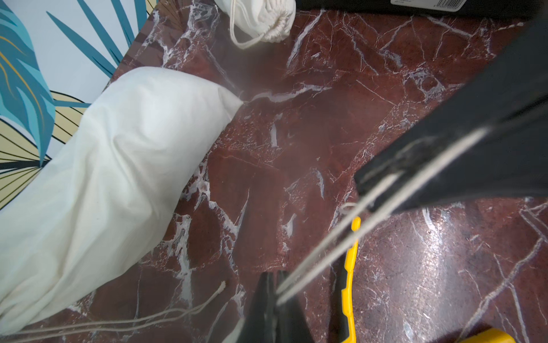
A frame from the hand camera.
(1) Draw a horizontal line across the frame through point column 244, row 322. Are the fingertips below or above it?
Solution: In the frame, the fingertips are above point column 244, row 322.
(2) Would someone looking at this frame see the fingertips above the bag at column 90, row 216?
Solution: No.
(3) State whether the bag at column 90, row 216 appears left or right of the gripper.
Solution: Should be left.
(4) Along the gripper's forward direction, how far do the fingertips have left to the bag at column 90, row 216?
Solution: 0.066 m from the fingertips.
